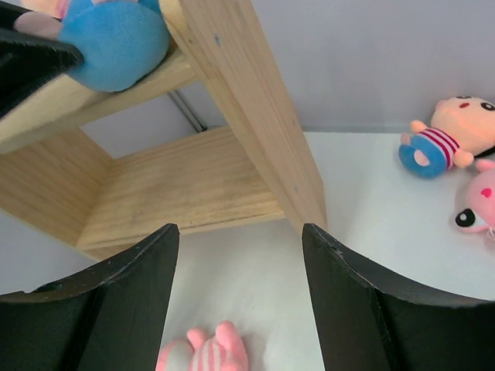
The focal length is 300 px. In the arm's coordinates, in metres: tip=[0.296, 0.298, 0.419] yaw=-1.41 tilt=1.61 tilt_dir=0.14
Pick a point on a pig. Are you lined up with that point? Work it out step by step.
Pig: pixel (479, 209)
Where the gripper would land if it went straight down: below the image
Offset right in the image ≈ 0.223 m
Offset up in the image ≈ 0.181 m
Image right, in the arm's axes = (cos(yaw), sin(yaw)) = (cos(-1.41), sin(-1.41)) = (0.160, -0.987)
Image up, in the arm's axes = (-sin(yaw), cos(yaw)) = (0.987, 0.160)
Move = offset right × image right + offset up × image up = 0.223 × (0.160, -0.987) + 0.181 × (0.987, 0.160) = (0.214, -0.191) m
Target = tip + move = (0.296, 0.298) + (0.214, -0.191) = (0.510, 0.107) m
Distance to move = √(0.214² + (-0.191)²) = 0.287 m
Lined up (within 0.02 m)? 0.287 ≥ 0.02, so no
